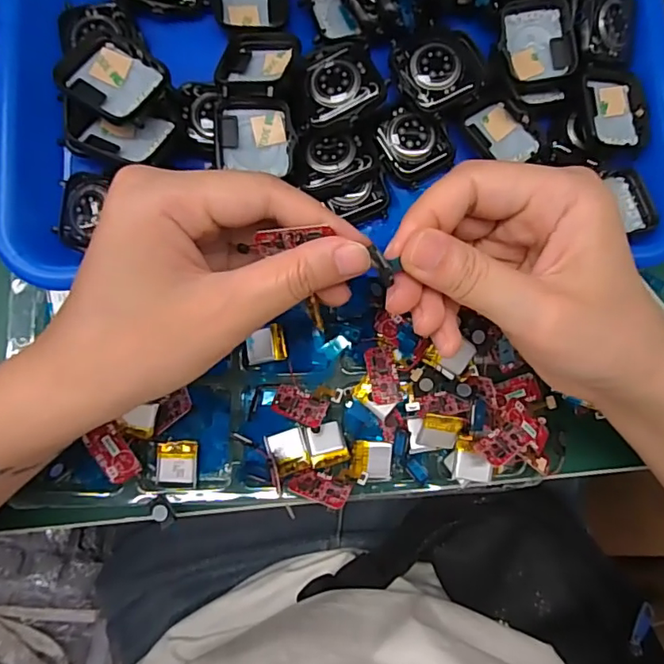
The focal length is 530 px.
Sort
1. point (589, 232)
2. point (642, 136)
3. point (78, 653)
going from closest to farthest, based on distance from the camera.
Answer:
point (589, 232) → point (642, 136) → point (78, 653)

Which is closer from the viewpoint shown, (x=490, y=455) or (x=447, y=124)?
(x=490, y=455)

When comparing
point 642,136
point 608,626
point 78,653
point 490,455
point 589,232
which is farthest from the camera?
point 78,653

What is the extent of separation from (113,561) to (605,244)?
0.472 metres

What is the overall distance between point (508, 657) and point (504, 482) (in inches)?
5.79

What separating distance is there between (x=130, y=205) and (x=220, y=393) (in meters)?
0.128

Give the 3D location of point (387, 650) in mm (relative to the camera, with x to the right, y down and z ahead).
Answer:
(32, 171, 286)

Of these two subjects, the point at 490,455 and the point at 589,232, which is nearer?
the point at 589,232

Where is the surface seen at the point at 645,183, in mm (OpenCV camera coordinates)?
(161, -76, 255)

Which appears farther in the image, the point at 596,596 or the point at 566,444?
the point at 596,596

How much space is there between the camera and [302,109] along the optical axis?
0.827 ft

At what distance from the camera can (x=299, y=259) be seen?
180mm

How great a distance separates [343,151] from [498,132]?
0.086m

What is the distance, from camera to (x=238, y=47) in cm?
26.6

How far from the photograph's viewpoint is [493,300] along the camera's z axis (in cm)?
17.5

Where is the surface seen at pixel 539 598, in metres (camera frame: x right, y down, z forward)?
(0.141, 0.178, 0.347)

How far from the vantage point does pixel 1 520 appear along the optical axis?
254mm

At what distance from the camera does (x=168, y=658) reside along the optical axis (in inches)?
15.27

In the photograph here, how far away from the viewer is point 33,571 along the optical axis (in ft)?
2.536

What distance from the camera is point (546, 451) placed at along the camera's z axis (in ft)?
0.841

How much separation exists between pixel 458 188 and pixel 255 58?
14.9cm

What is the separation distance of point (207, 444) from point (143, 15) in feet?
0.717

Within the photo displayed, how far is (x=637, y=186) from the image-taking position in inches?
10.01
